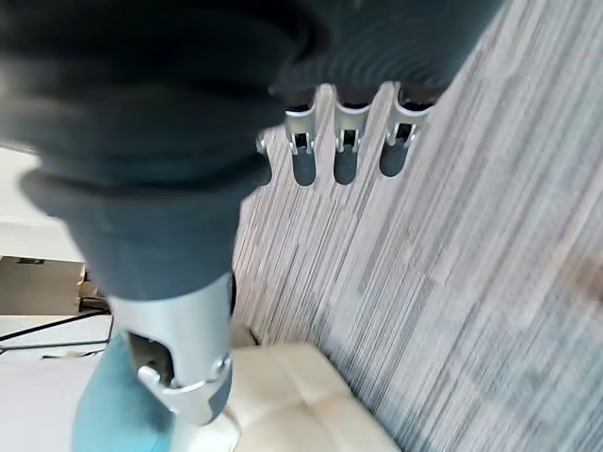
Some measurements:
### Of the spot at [257, 215] and the spot at [330, 250], which has the smaller depth? Tell me briefly.
the spot at [330, 250]

### How far is the spot at [242, 246] from me, looking through this camera (m)? Tell me briefly.
Looks like 1.436m.

### Please estimate how far the spot at [457, 192] lies from the spot at [242, 246]. Measure in m. Tell me briefly.
Approximately 0.984m.

### Calculate the distance from the spot at [478, 280] to the spot at [255, 281]. Measure in m. Tell me briefly.
They're about 0.873m apart.

